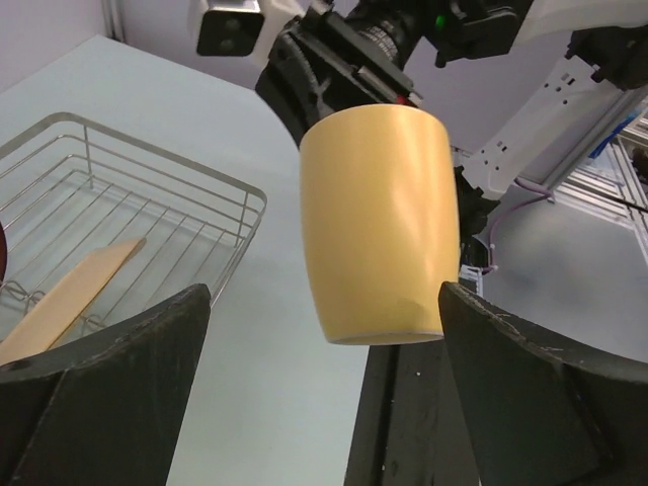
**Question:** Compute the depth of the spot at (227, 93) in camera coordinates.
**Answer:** Looks like 0.814 metres.

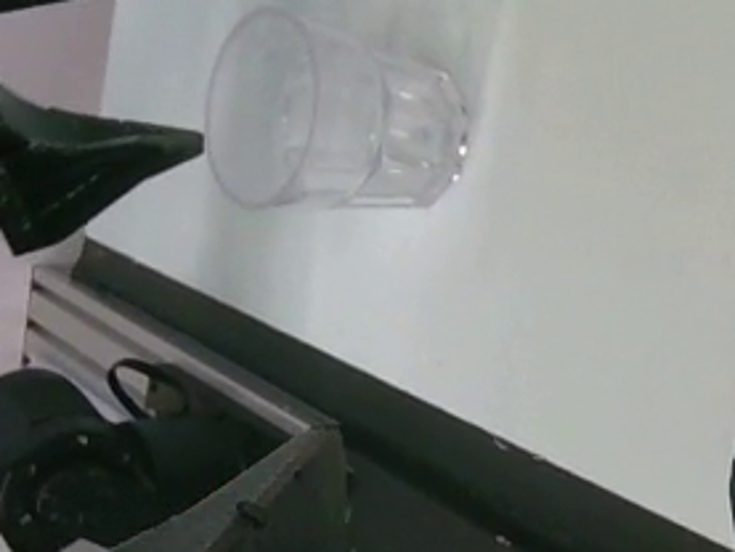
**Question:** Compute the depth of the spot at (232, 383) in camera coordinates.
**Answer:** Looks like 0.610 metres.

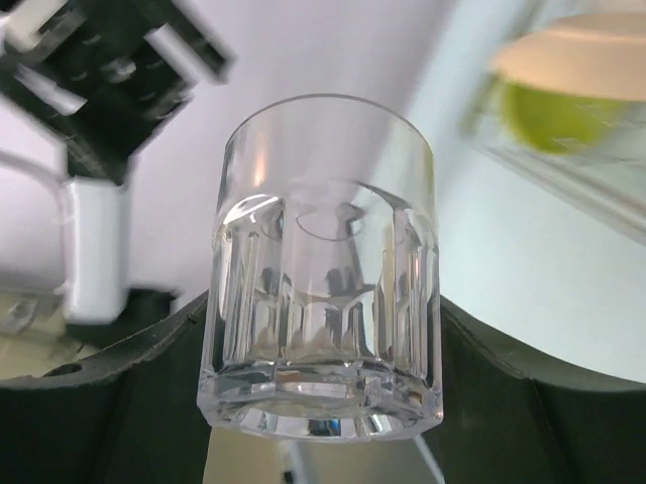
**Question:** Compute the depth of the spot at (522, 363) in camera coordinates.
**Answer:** Looks like 0.074 metres.

